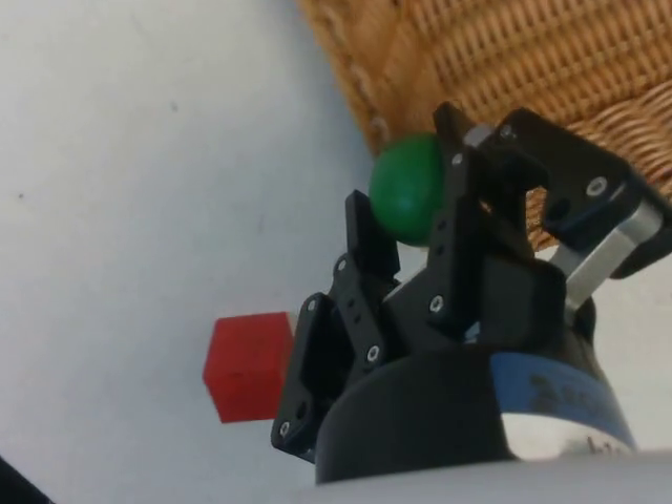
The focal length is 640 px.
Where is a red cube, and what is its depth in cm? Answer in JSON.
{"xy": [250, 347], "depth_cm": 40.8}
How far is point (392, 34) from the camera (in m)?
0.277
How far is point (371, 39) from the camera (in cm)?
26.3
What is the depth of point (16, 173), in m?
0.364
